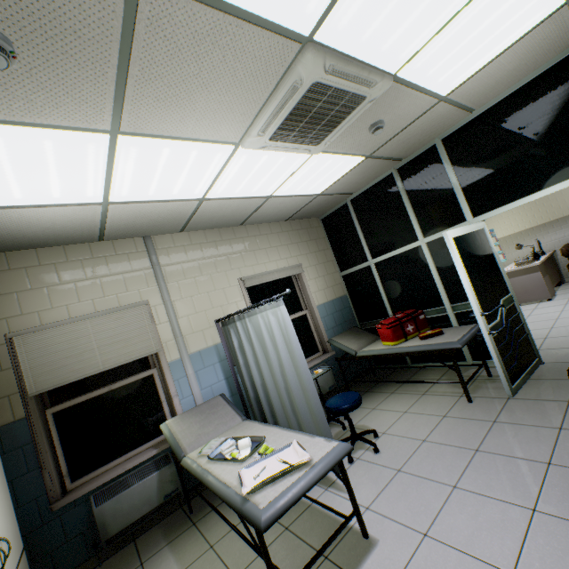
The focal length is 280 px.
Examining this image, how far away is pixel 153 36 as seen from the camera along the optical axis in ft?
4.75

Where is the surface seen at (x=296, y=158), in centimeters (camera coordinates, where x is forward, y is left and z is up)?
(318, -13, 141)

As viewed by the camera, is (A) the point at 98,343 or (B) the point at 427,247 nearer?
(A) the point at 98,343

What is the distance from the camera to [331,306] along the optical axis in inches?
216

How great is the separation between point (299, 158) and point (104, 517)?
4.22 metres

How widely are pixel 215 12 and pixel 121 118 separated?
2.93 ft

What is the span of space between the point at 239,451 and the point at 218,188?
2671 millimetres

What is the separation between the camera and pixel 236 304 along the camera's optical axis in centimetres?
437

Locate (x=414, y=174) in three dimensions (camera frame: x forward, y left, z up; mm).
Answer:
(4312, -1974, 1664)

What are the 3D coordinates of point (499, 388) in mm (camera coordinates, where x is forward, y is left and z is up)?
(3430, -2588, -1249)

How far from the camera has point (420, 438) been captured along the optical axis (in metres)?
2.99

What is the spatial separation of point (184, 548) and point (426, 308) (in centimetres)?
431

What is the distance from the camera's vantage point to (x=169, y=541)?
2764mm

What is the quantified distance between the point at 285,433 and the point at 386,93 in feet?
10.4

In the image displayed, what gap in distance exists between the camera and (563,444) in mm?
2283

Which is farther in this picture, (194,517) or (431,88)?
(194,517)

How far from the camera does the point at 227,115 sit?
7.09 ft

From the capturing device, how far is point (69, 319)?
311cm

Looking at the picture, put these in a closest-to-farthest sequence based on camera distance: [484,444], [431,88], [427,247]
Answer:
1. [484,444]
2. [431,88]
3. [427,247]

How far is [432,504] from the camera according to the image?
84.7 inches

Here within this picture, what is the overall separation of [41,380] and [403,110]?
4617mm

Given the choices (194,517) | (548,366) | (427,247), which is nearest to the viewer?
(194,517)

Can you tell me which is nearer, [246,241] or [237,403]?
[237,403]
